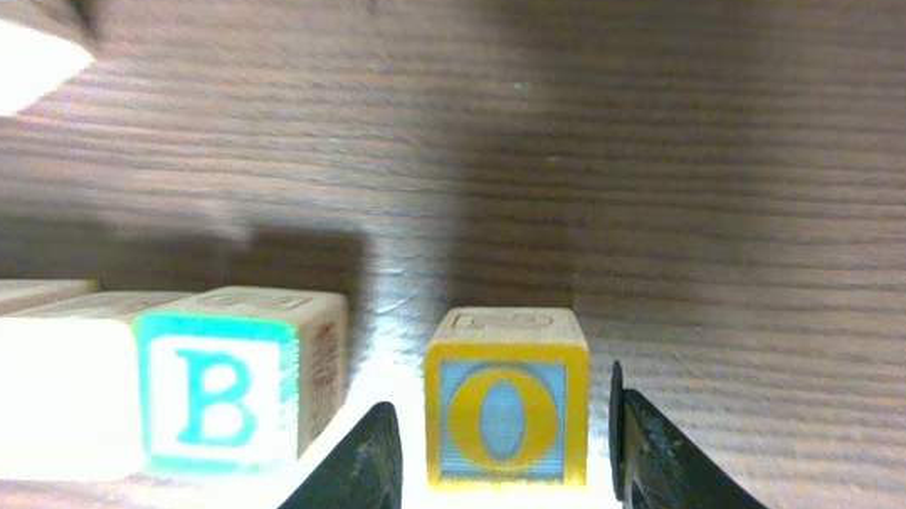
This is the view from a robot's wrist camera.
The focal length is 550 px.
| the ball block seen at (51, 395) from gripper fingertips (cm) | 8 |
